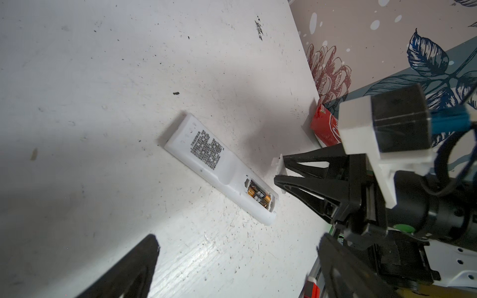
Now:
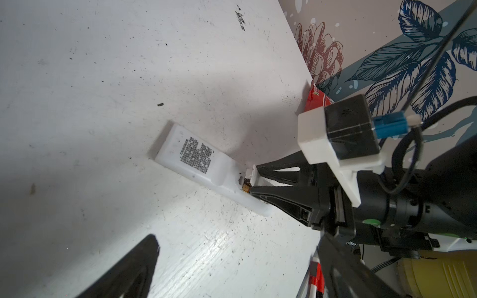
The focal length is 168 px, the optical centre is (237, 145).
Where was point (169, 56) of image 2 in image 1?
[190, 49]
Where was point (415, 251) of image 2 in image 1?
[414, 282]
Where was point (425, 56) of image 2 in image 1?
[430, 91]
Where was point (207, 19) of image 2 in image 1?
[228, 22]
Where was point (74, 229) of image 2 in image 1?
[71, 205]
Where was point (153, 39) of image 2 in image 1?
[176, 29]
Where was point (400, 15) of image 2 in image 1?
[409, 49]
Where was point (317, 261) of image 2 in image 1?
[313, 281]
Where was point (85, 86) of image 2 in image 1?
[105, 60]
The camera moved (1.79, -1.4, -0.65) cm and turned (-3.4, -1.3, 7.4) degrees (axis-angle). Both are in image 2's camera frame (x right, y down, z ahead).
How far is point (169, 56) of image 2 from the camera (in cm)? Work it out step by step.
In image 1: (190, 49)
Lens distortion: small, but non-square pixels can throw off triangulation
Estimated depth: about 23.9 cm
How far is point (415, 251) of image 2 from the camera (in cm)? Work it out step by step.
In image 1: (414, 282)
Lens distortion: small, but non-square pixels can throw off triangulation
Estimated depth: about 29.9 cm
